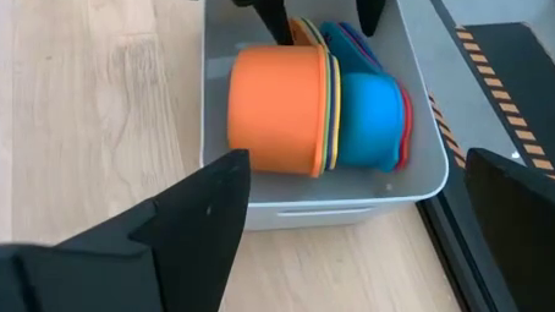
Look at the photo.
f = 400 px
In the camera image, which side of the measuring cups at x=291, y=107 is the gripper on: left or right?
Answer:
right
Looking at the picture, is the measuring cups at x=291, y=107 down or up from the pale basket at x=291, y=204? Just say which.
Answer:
up
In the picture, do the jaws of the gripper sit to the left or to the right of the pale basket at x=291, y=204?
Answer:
right
